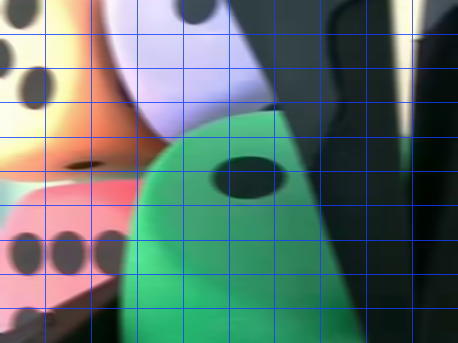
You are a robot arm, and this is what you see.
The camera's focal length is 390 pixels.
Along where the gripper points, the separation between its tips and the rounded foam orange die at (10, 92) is 6 cm.
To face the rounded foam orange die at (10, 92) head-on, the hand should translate 11 cm to the left and 5 cm up.
